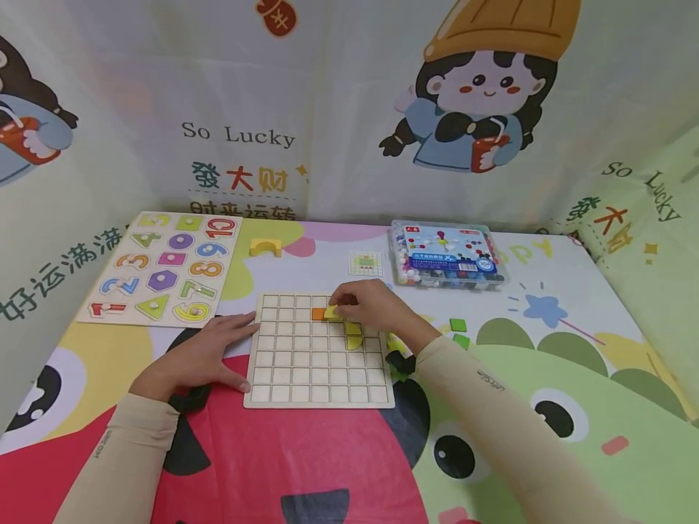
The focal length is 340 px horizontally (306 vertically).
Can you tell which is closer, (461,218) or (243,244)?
(243,244)

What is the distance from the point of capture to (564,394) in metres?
0.548

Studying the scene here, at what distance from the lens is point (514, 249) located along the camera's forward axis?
75.7 centimetres

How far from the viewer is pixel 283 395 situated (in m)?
0.490

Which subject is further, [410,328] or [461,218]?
[461,218]

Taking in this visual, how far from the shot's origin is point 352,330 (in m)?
0.579

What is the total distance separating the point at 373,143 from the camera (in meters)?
0.648

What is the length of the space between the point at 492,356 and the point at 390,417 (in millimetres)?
214

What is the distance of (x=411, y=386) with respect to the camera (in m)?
0.529

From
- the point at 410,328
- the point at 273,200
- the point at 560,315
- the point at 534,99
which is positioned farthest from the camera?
the point at 273,200

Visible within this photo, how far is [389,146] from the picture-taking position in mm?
654

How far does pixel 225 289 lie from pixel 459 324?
42.3 cm

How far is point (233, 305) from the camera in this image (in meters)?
0.578

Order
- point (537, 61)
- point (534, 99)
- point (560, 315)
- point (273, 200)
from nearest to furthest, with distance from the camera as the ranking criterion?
point (537, 61) → point (534, 99) → point (560, 315) → point (273, 200)

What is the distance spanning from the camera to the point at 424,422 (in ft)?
1.633

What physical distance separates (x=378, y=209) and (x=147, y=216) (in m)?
0.509

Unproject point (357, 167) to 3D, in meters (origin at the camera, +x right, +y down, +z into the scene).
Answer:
(0.015, -0.215, 0.689)

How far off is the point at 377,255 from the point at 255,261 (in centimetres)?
25.0

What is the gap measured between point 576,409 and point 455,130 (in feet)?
1.778

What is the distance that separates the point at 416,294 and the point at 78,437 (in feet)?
1.848

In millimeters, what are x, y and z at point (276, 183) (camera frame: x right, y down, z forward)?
(-158, -189, 718)

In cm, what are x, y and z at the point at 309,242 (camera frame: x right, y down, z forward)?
(-8.6, -4.5, 70.2)

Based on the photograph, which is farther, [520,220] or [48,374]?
[520,220]
